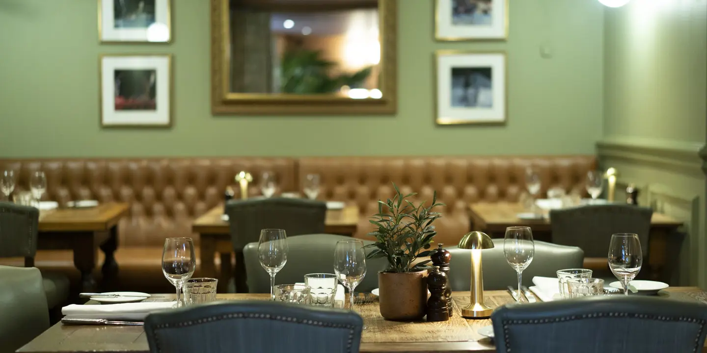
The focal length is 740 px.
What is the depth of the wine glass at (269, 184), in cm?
500.8
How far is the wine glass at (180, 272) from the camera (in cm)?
208.4
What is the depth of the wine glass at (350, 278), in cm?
204.9
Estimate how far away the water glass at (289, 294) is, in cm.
201.4
